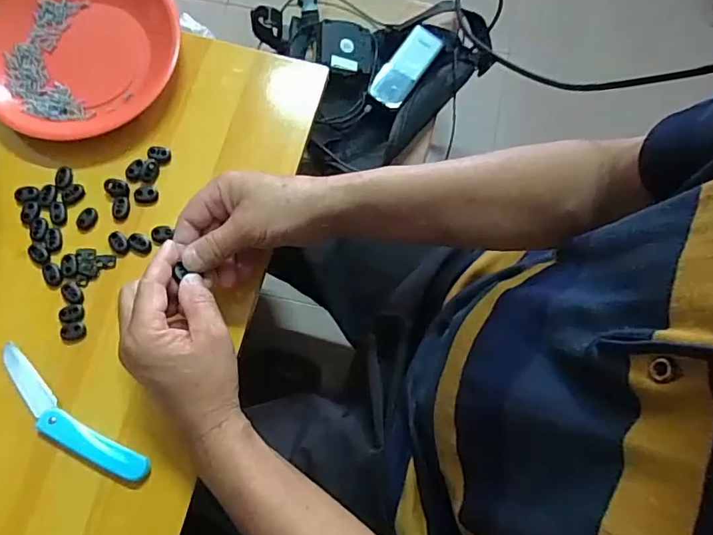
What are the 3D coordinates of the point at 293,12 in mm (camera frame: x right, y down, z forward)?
(-106, -416, 876)

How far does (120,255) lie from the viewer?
461 mm

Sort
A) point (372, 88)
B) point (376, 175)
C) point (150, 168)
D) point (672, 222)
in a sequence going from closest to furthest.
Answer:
point (672, 222) → point (376, 175) → point (150, 168) → point (372, 88)

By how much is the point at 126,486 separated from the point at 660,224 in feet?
1.39

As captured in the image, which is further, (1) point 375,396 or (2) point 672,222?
(1) point 375,396

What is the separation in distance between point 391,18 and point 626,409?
2.645ft

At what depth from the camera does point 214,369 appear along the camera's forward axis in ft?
1.17

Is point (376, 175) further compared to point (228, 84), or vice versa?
point (228, 84)

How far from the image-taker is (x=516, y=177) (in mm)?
416

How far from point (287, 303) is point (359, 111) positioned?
1.258 feet

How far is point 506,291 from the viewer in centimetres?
41.9

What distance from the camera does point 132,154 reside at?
1.579 feet

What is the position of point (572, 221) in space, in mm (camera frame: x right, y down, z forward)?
(162, -34, 415)

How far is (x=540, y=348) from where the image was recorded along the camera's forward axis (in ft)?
1.11

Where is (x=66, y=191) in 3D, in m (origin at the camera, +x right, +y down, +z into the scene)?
(-0.269, -0.070, 0.471)

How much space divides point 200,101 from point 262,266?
0.19 m

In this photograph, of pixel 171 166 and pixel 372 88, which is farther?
pixel 372 88

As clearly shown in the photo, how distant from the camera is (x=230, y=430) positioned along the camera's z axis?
35.4 centimetres

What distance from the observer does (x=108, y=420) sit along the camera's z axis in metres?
0.42

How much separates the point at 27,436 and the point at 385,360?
326mm

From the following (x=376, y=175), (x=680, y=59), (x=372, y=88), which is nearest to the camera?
(x=376, y=175)

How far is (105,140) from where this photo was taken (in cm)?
47.9

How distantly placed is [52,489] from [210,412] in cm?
18.6
